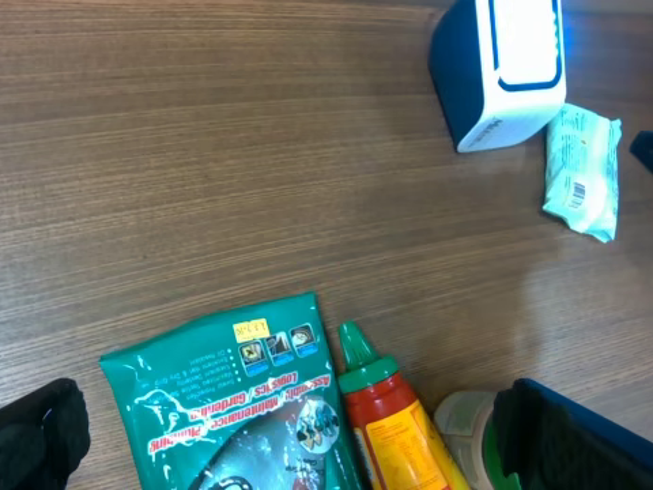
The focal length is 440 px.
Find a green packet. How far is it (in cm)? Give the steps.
Position in the image: (225, 389)
Edges: (129, 441), (336, 388)
Size in the image = √((336 − 129)² + (441 − 388)²) = 214 px
Actual size ≈ 12.8 cm
Depth = focal length × actual size ÷ size in the image = 440 × 12.8 ÷ 214 = 26.3 cm
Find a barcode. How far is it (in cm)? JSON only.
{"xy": [578, 192], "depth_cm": 38.8}
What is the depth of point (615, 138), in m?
0.42
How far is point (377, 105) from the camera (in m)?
0.38
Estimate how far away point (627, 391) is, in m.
0.38
